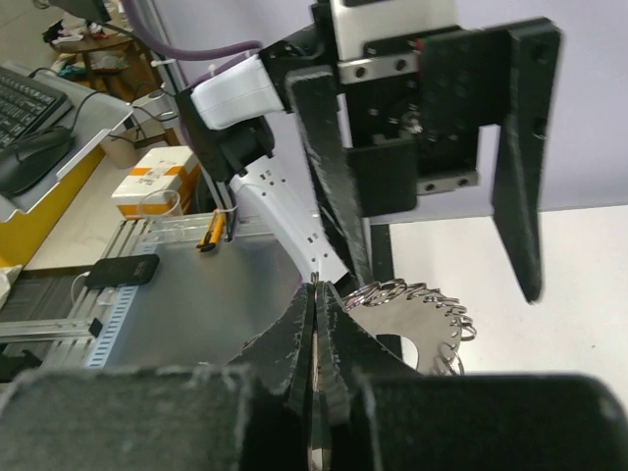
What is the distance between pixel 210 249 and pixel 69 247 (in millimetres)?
1716

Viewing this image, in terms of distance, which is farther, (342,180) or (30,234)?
(30,234)

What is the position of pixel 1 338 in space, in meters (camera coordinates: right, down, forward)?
(-0.585, 0.192, 0.792)

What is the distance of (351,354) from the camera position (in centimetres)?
8.3

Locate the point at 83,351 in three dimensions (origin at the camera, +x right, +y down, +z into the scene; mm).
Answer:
(-407, 206, 747)

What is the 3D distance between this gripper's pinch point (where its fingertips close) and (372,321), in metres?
0.068

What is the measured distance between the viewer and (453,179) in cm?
25.1

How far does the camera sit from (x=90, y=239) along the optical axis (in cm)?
223.7

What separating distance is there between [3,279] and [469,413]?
2.569 meters

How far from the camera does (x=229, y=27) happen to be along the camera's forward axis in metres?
0.656

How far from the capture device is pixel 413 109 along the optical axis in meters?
0.227

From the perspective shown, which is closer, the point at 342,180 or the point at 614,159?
the point at 342,180

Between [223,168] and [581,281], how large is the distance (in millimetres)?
589

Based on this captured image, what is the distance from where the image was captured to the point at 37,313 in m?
1.918

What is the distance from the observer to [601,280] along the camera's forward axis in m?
0.673

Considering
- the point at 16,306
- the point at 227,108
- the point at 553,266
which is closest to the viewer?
the point at 227,108

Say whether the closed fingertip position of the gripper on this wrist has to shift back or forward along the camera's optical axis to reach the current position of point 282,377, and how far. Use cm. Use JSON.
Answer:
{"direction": "back", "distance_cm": 7.8}

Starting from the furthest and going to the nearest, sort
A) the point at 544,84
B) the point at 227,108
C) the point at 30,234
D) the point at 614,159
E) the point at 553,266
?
1. the point at 30,234
2. the point at 614,159
3. the point at 553,266
4. the point at 227,108
5. the point at 544,84

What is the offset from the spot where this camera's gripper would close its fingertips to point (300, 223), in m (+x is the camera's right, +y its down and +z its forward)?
(-0.019, -0.036, 0.436)

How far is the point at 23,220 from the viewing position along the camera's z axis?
2.183m

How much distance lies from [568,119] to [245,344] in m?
0.667

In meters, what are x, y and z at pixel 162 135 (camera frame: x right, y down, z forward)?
(-0.963, -0.632, 2.701)

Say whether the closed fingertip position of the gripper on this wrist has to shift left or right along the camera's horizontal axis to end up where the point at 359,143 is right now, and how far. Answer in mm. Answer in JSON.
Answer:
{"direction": "right", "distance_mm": 25}

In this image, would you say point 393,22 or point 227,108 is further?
point 227,108

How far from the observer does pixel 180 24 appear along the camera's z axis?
656mm

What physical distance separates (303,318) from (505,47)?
0.165 metres

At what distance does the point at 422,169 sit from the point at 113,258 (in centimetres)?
81.3
